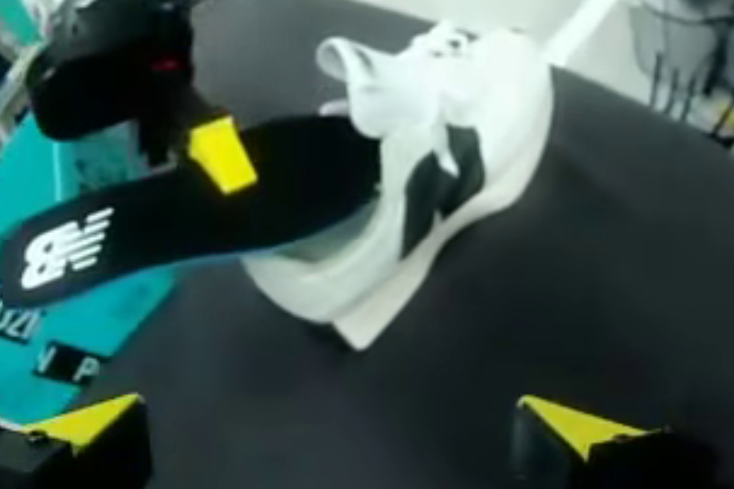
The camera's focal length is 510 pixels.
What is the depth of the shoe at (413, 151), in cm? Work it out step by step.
Actual size ≈ 24.5 cm
Endpoints: (346, 339), (457, 29)
Apparent size = sqrt((457 - 346)^2 + (339 - 29)^2) = 329 px
Depth = focal length * actual size / apparent size = 510 * 24.5 / 329 = 38.0 cm
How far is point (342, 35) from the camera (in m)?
0.614
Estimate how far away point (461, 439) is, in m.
0.296
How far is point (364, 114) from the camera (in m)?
0.309
